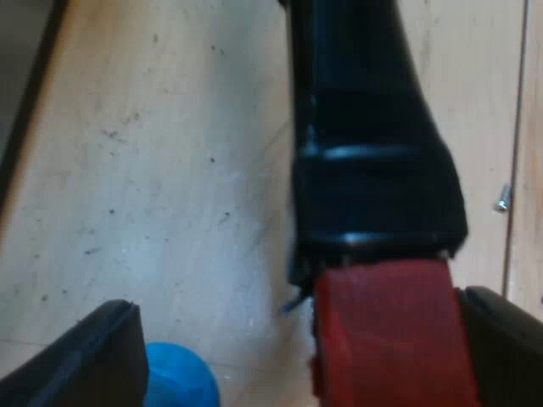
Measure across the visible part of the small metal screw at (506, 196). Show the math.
Physical size ≈ 1.3 cm
Edges: (498, 212), (511, 187)
Size in pixels = √((511 − 498)² + (212 − 187)²) = 28 px
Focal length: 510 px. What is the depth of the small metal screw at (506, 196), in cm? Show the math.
Depth = focal length × physical size / size in pixels = 510 × 1.3 / 28 = 23.7 cm
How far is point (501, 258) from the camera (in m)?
0.222
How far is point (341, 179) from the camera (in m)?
0.093
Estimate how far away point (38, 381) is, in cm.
8.2
